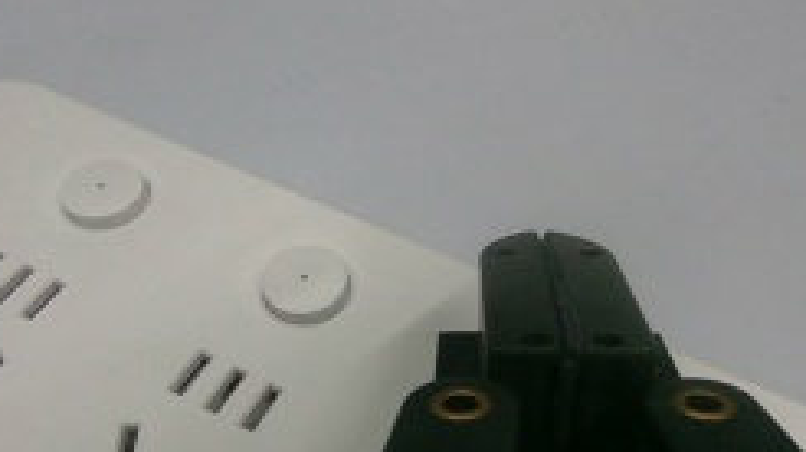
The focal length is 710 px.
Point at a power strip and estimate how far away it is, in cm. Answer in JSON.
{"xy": [129, 335], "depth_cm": 11.4}
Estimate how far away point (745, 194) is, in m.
0.182
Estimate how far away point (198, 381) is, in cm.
11.1
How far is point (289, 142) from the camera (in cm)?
18.3
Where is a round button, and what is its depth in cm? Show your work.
Position in the image: (306, 283)
Opposite edges: (263, 284), (348, 284)
Apparent size = 348 - 263 = 85 px
Physical size ≈ 1.4 cm
Distance = focal length · physical size / apparent size = 710 · 1.4 / 85 = 11.7 cm
